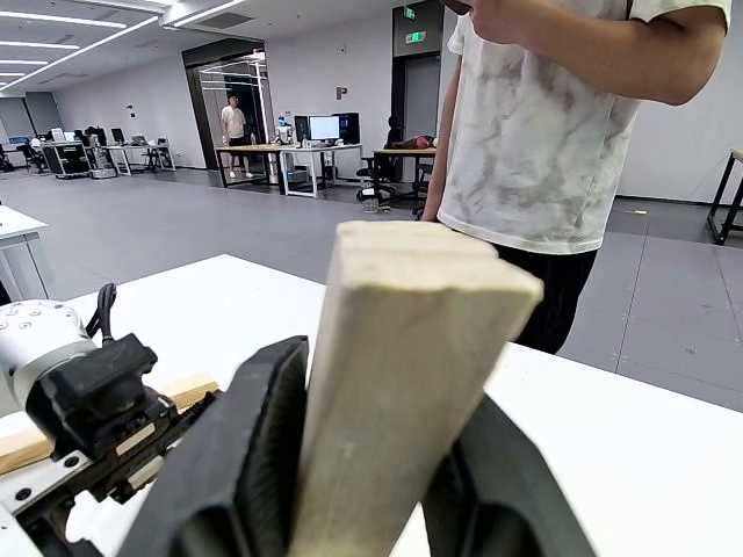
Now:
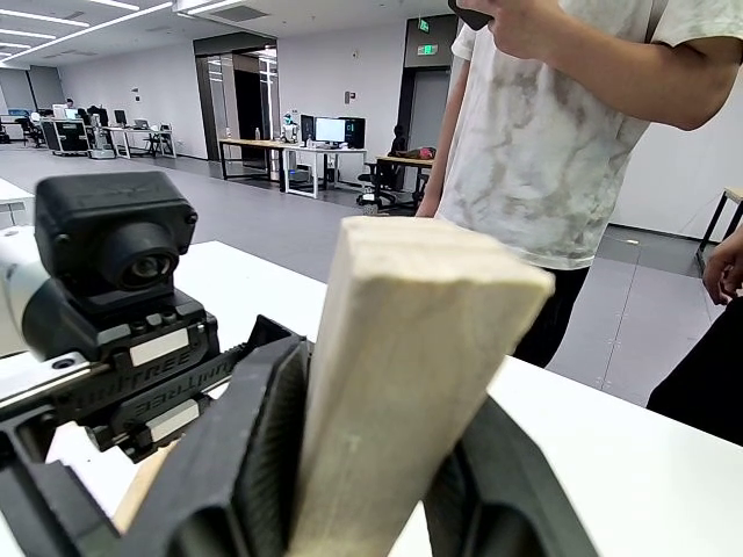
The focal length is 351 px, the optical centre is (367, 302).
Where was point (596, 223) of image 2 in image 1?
[595, 204]
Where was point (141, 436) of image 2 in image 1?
moved
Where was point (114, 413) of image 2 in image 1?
moved
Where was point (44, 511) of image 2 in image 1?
moved
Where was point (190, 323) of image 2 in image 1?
moved
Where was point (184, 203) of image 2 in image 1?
moved
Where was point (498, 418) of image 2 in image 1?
on the gripper
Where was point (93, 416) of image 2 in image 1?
moved
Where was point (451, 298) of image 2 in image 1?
moved
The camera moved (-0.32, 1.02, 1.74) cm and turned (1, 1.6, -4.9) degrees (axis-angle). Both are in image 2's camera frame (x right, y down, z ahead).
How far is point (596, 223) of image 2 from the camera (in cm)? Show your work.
In image 1: (595, 204)
Lens distortion: small
Without the rotation = (595, 204) rotated by (-1, -1.6, 4.9) degrees = (587, 231)
Parallax in x = 587 - 596 = -9 px, too small to triangulate
Depth ≈ 65.2 cm
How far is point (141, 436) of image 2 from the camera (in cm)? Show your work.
In image 1: it moved, so can't triangulate
Depth ≈ 14.3 cm
